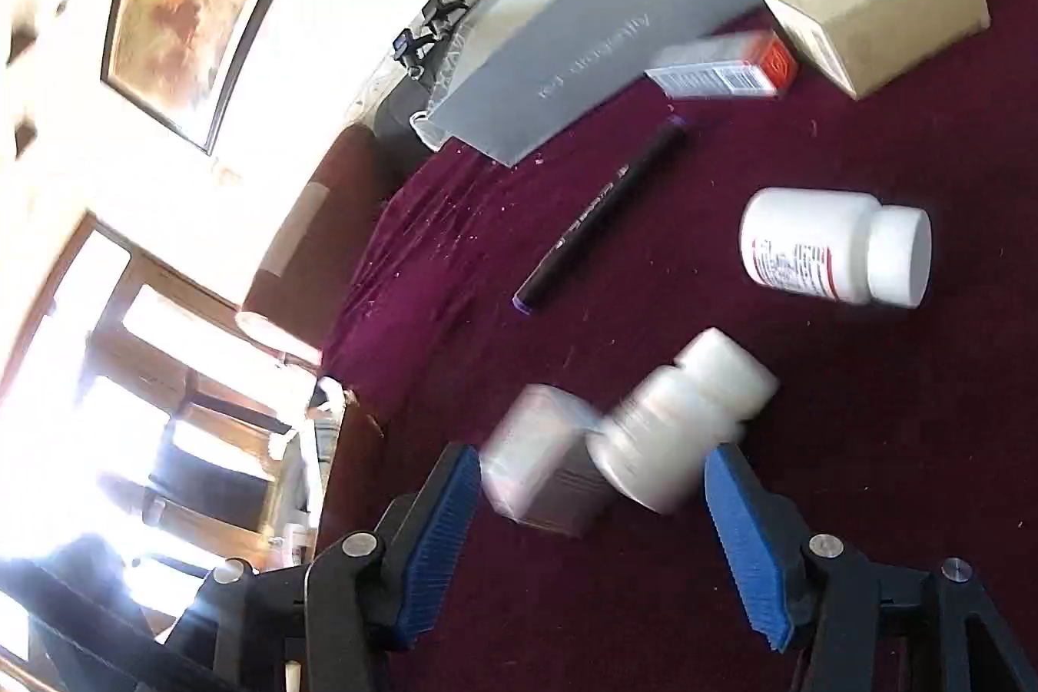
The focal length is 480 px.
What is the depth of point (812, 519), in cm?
12.2
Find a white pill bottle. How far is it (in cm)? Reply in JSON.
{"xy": [824, 243], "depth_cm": 12.7}
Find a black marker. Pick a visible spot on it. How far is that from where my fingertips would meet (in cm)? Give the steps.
Where the fingertips would meet: pixel (592, 466), depth ≈ 12.9 cm
Black marker: pixel (670, 136), depth ≈ 24.4 cm
Ahead = object depth - fingertip depth = 24.4 - 12.9 = 11.5 cm
Right of the fingertips ≈ 4.4 cm
Down from the fingertips ≈ -14.7 cm
Total distance = √(ahead² + right² + down²) = √(11.5² + 4.4² + (-14.7)²) = 19.2 cm
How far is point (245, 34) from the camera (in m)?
1.270
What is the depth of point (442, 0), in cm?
128.8
